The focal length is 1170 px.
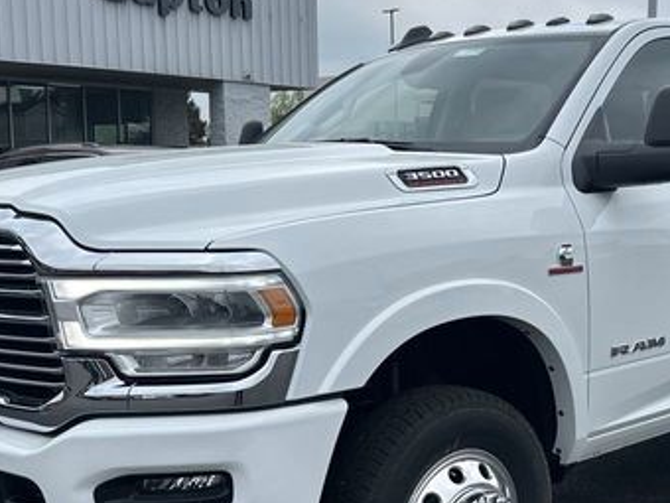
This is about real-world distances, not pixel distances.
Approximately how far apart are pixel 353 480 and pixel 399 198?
0.81 meters

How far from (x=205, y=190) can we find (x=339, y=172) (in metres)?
0.41

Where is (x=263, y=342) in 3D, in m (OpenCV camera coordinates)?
(-0.18, 0.23, 2.96)

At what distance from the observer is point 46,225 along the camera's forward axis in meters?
3.08

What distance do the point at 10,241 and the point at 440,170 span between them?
1.22m

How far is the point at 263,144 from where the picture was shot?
182 inches

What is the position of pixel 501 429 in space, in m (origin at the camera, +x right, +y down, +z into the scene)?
(0.49, 0.53, 3.44)

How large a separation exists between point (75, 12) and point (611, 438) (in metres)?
20.8

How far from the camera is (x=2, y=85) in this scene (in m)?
25.2

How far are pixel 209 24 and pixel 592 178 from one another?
73.2 feet

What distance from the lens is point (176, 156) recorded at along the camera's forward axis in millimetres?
3952

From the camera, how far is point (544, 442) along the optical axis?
389cm

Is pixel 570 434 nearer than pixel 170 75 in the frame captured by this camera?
Yes

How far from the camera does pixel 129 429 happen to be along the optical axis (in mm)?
2919

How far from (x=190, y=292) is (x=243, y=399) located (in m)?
0.29

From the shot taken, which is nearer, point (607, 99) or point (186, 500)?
point (186, 500)

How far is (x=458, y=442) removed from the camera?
11.0ft

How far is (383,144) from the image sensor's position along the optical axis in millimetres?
4136

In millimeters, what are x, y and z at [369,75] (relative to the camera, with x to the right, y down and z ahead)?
(153, -739, 5037)

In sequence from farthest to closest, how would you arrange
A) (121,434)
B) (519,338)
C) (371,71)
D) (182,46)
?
(182,46)
(371,71)
(519,338)
(121,434)

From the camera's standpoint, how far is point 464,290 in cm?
336

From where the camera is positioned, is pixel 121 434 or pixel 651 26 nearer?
pixel 121 434

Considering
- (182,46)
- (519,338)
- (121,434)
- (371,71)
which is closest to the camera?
(121,434)
